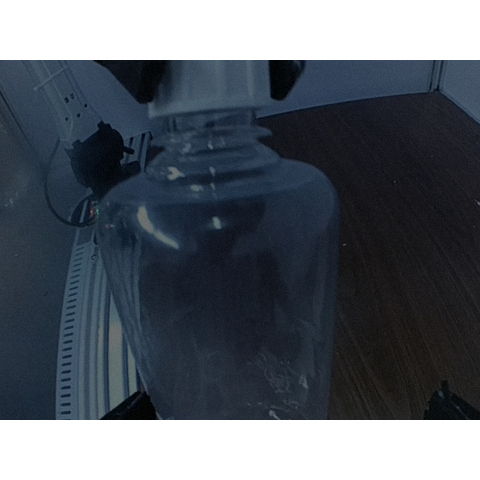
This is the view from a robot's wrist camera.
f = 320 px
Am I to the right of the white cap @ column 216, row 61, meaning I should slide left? yes
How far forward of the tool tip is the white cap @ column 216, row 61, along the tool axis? about 0.009 m
